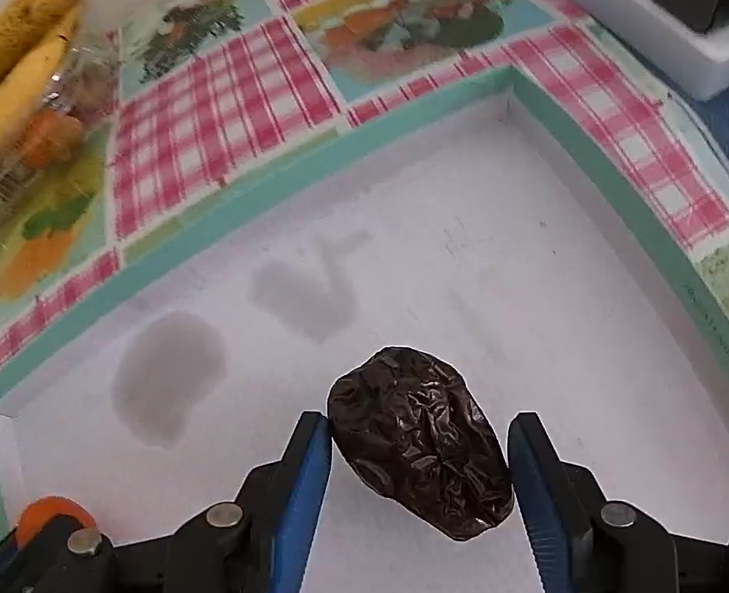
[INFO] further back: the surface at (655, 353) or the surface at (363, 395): The surface at (655, 353).
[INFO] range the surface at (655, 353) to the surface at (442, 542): 0.095 m.
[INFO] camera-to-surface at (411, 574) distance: 0.135 m.
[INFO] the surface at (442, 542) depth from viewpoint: 0.136 m.
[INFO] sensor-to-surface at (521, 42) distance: 0.195 m.
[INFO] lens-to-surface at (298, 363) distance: 0.169 m.
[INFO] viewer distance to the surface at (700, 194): 0.157 m.
